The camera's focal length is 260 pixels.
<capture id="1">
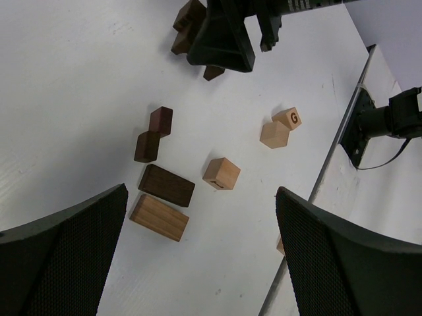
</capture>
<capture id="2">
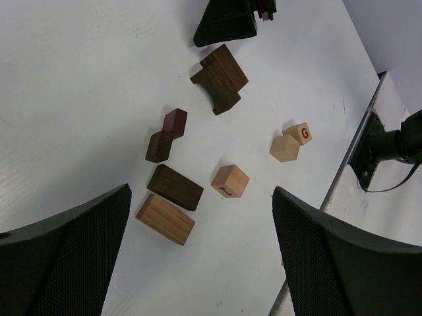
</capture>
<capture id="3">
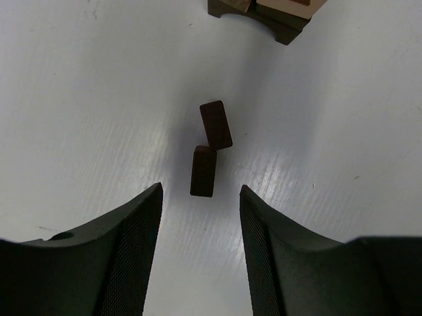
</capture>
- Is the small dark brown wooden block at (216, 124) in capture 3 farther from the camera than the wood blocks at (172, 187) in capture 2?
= no
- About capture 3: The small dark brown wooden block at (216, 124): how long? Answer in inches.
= 1.1
